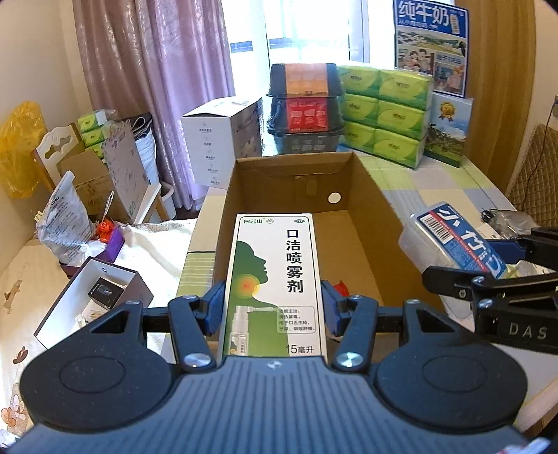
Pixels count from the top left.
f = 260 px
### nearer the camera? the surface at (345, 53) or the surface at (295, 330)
Closer: the surface at (295, 330)

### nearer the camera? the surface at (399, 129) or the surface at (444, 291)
Closer: the surface at (444, 291)

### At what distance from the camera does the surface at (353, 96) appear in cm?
63.4 centimetres from the camera.

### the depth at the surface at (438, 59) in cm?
The surface at (438, 59) sits about 50.4 centimetres away.

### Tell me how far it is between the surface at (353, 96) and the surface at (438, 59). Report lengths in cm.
I'd say 28.9 centimetres.

